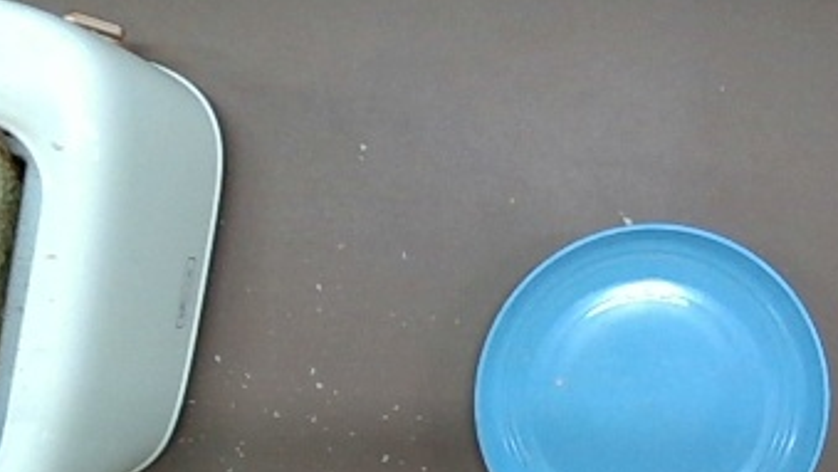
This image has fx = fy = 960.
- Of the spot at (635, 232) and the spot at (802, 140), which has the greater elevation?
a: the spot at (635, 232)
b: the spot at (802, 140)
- a
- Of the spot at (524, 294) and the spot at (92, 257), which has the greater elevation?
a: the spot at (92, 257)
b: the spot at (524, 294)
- a
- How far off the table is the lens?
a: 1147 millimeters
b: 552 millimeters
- b
